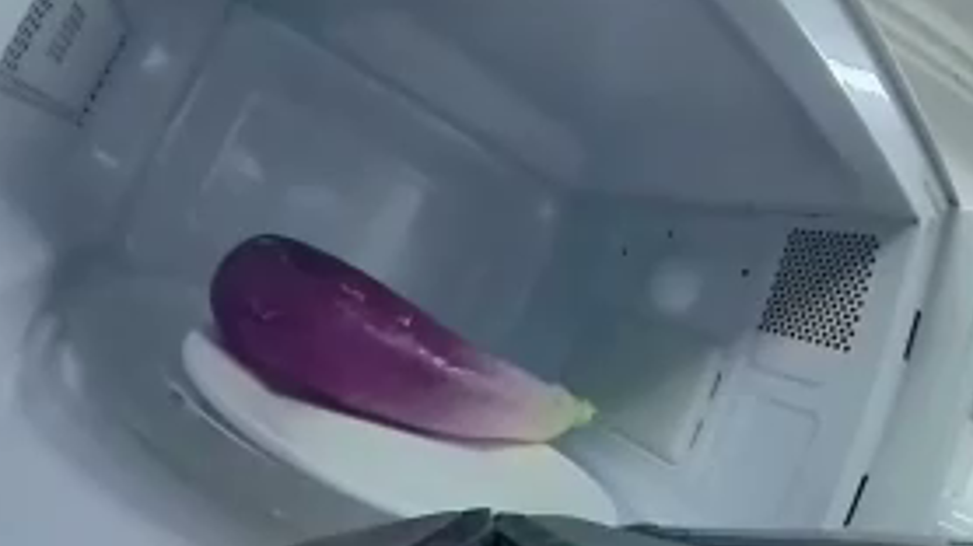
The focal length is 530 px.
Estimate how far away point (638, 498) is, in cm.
24.7
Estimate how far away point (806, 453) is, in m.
0.197
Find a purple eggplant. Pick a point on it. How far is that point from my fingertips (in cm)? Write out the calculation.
Where the fingertips would meet: pixel (546, 485), depth ≈ 11.0 cm
Purple eggplant: pixel (313, 327), depth ≈ 15.2 cm
Forward = object depth - fingertip depth = 15.2 - 11.0 = 4.2 cm
Right of the fingertips ≈ -6.7 cm
Down from the fingertips ≈ -2.8 cm
Total distance = √(forward² + right² + down²) = √(4.2² + (-6.7)² + (-2.8)²) = 8.4 cm
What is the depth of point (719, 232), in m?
0.277
